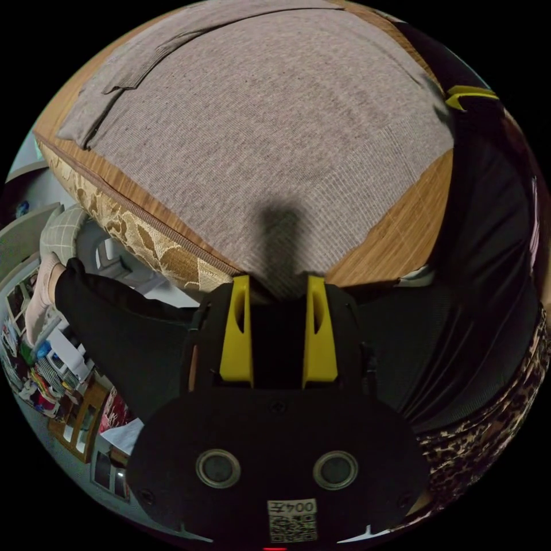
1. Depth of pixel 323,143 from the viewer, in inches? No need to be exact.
6
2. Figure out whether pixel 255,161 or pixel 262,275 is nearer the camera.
pixel 255,161
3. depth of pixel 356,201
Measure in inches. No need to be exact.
7
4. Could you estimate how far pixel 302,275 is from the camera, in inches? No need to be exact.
9
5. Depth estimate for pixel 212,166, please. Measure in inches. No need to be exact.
6
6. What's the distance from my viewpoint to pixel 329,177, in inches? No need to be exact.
6
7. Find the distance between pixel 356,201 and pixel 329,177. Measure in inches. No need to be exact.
2
